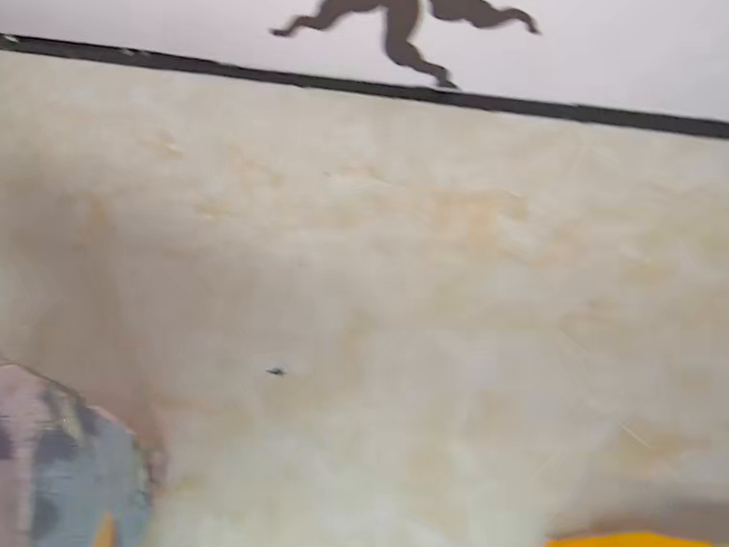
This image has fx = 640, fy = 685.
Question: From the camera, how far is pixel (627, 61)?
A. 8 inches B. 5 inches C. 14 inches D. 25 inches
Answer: D. 25 inches

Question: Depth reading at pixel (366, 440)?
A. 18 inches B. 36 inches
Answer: A. 18 inches

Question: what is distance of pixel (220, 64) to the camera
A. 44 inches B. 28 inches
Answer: B. 28 inches

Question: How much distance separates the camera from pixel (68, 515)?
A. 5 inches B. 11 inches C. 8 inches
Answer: B. 11 inches

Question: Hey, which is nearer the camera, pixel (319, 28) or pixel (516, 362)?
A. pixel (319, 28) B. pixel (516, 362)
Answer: B. pixel (516, 362)

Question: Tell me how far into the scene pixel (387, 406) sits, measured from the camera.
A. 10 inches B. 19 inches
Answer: B. 19 inches

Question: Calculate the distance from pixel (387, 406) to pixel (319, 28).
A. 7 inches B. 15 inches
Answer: B. 15 inches

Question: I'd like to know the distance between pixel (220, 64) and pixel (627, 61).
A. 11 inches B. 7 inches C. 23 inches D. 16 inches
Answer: D. 16 inches

